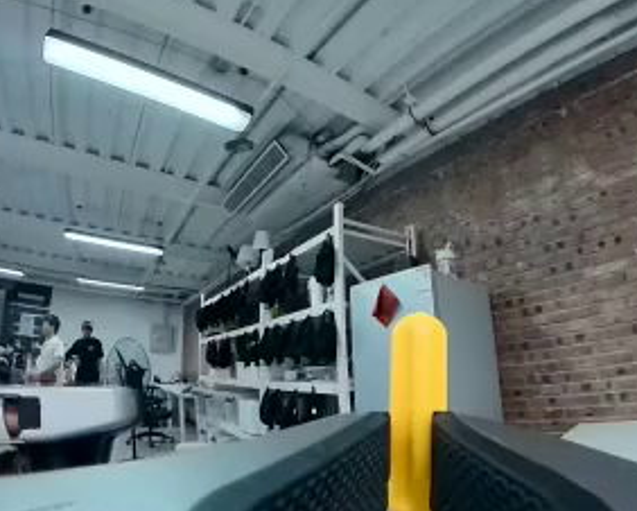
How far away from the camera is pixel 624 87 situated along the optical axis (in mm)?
1172

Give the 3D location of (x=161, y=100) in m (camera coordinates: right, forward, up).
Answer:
(-0.939, 1.877, 0.873)

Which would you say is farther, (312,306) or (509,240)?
(312,306)

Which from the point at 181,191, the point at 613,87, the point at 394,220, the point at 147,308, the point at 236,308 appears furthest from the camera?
the point at 147,308

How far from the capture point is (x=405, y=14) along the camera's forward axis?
167.0cm

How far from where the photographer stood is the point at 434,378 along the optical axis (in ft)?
0.363

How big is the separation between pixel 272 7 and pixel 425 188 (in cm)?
154.3

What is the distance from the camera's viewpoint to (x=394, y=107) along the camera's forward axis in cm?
245.6

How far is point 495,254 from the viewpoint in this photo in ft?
5.751

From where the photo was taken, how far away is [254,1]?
1676 mm

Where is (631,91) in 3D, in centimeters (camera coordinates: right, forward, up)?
(153.6, 114.1, 86.2)

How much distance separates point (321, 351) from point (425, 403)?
67.58 inches

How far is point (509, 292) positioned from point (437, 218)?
30.09 inches

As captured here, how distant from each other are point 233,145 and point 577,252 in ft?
7.244

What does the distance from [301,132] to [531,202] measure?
1951 millimetres

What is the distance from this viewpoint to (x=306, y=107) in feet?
8.312

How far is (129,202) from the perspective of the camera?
414.1 centimetres

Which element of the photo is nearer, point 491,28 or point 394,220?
point 491,28

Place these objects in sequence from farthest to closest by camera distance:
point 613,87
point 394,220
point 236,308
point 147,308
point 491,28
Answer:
point 147,308 > point 236,308 > point 394,220 > point 491,28 > point 613,87

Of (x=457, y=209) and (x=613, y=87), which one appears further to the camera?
(x=457, y=209)

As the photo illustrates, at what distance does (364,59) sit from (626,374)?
2.336 m

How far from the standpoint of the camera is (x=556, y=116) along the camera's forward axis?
1514 millimetres

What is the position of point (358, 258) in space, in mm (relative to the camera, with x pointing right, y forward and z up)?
(264, 2300, -23)
